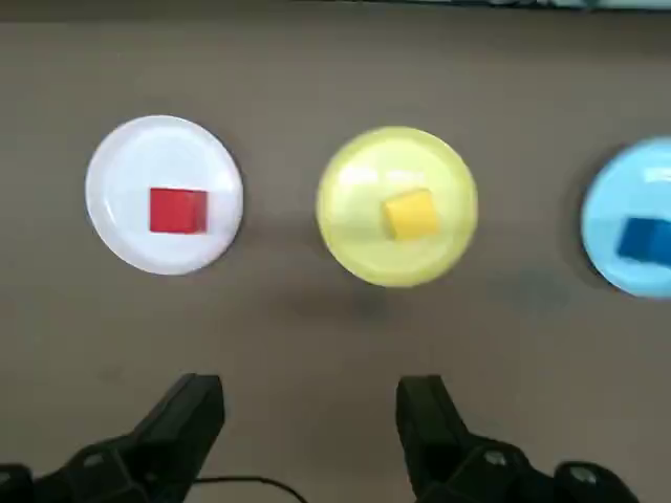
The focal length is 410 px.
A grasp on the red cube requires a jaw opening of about 6 cm.
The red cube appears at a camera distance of 44 cm.
